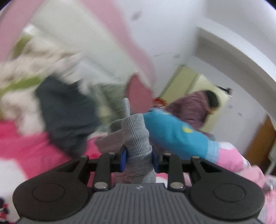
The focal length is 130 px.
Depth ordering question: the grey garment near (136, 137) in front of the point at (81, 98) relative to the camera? yes
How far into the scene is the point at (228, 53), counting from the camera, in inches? 70.9 inches.
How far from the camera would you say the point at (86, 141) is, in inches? I'd say 15.2 inches.
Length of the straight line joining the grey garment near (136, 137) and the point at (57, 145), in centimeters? I'd say 25.1 centimeters.
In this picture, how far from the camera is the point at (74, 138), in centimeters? 32.5 centimeters.
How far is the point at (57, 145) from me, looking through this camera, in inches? Depth: 10.6 inches.
